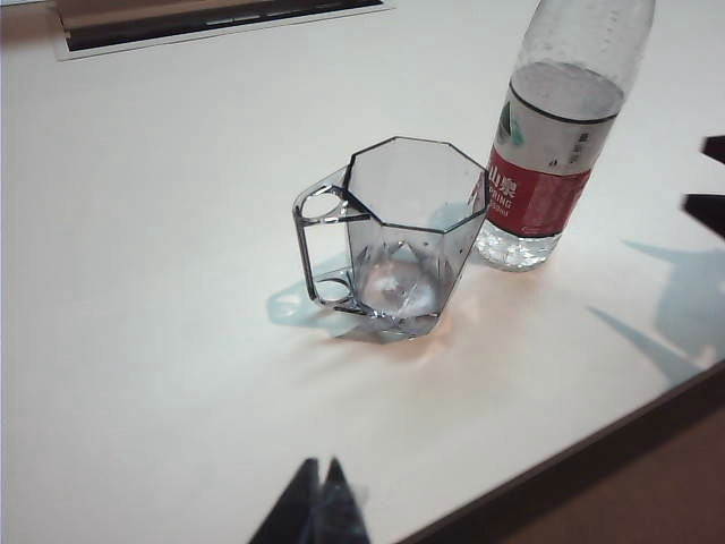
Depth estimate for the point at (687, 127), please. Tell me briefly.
Depth: 52 cm.
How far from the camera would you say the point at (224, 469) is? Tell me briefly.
Maybe 27 cm.
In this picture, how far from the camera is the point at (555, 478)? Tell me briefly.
About 29 cm from the camera.
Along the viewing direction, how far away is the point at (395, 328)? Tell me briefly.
Roughly 33 cm from the viewpoint.
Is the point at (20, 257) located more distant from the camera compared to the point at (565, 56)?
Yes.
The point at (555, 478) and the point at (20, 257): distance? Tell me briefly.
My estimate is 38 cm.
